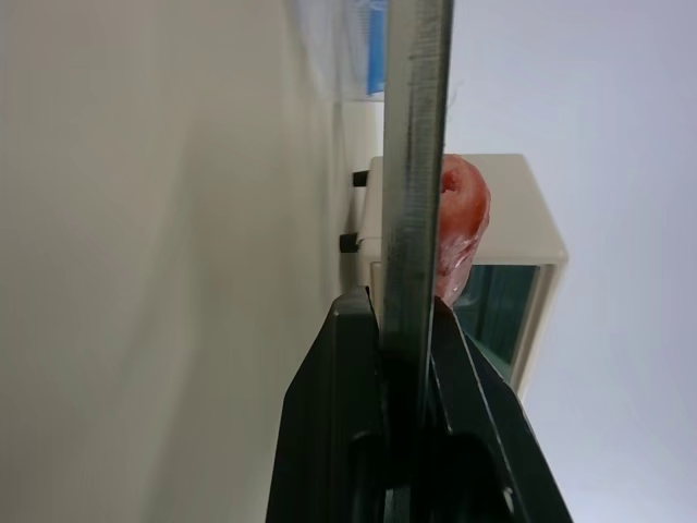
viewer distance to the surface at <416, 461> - 6.5 centimeters
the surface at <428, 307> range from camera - 6.2 centimeters
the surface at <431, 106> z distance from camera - 5.7 centimeters
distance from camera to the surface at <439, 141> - 5.9 centimeters
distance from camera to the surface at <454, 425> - 5.7 centimeters
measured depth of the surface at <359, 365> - 6.3 centimeters
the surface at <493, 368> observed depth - 6.7 centimeters
